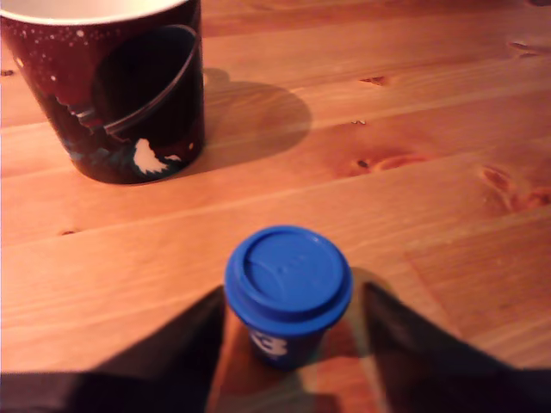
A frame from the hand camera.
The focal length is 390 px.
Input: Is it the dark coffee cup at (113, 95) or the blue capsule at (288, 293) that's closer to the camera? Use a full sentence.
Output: Looking at the dark coffee cup at (113, 95) and the blue capsule at (288, 293), the camera sits closer to the blue capsule.
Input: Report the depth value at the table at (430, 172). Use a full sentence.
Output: The table at (430, 172) appears at a camera distance of 8.1 in.
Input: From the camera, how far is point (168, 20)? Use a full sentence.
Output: From the lens, point (168, 20) is about 5.7 in away.
